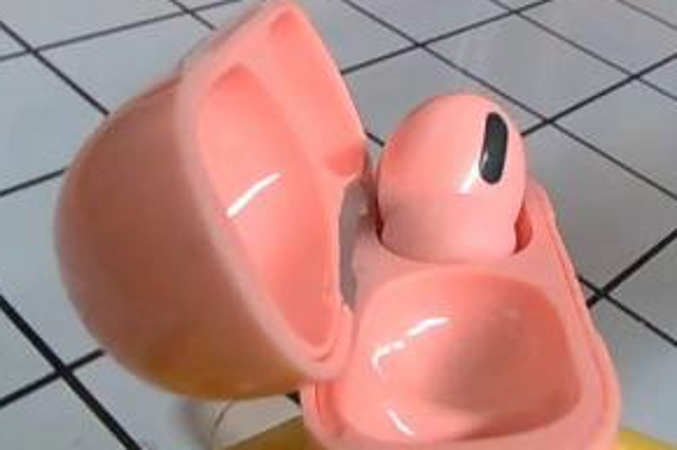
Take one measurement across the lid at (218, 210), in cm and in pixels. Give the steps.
Physical size ~ 2.1 cm
Opposite edges: (157, 87), (305, 383)
Size in the image = sqrt((305 - 157)**2 + (383 - 87)**2) = 331 px
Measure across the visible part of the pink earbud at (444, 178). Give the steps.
Physical size ~ 1.5 cm
Opposite edges: (377, 178), (526, 178)
Size in the image = 526 - 377 = 149 px
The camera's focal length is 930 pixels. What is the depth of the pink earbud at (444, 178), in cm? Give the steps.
Distance = focal length * physical size / size in the image = 930 * 1.5 / 149 = 9.4 cm
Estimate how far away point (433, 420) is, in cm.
6.5
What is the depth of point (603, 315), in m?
0.40
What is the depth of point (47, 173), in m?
0.40
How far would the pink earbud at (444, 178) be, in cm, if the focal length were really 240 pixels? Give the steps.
Distance = focal length * physical size / size in the image = 240 * 1.5 / 149 = 2.4 cm
